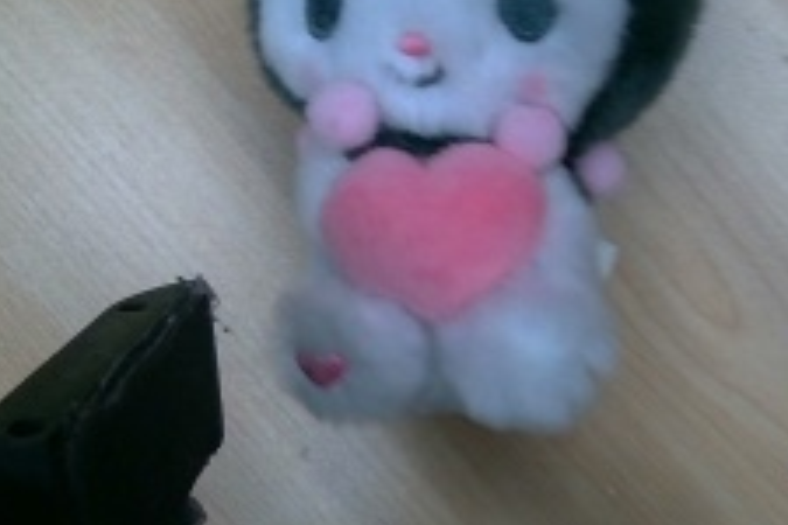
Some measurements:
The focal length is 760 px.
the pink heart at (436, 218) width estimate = 2.8 cm.
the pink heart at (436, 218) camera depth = 10.2 cm.
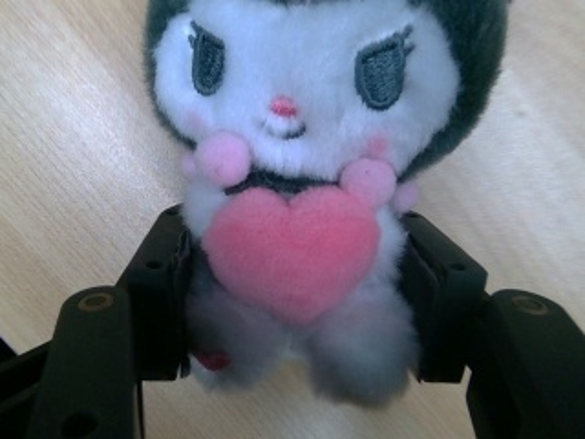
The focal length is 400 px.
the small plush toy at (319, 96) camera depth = 6.1 cm.
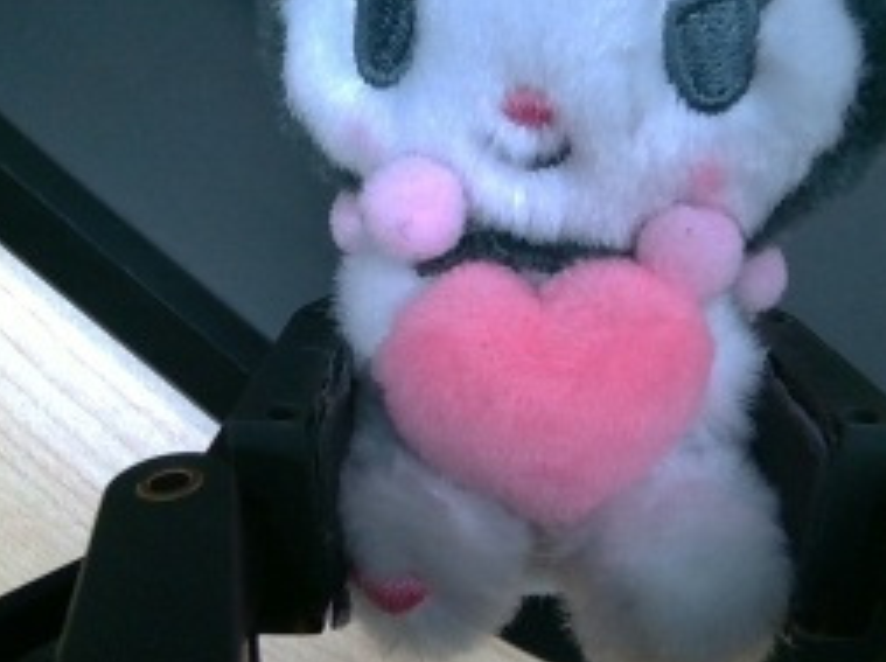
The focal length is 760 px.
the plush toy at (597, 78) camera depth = 6.1 cm.
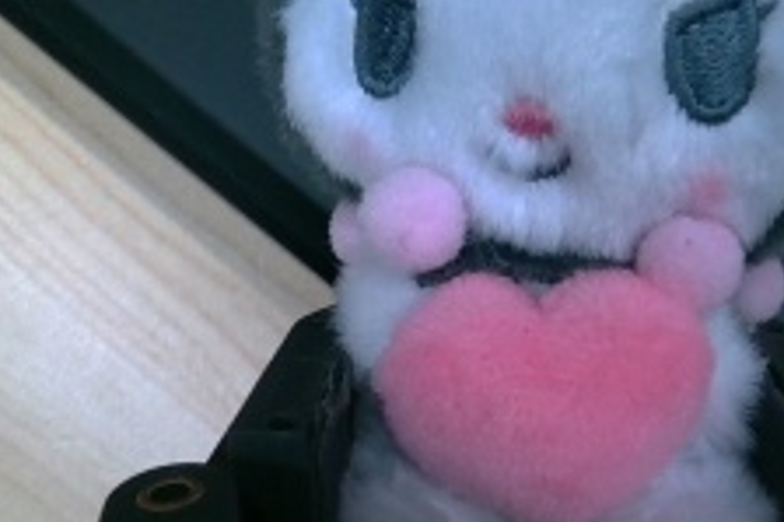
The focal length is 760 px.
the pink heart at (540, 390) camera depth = 6.0 cm.
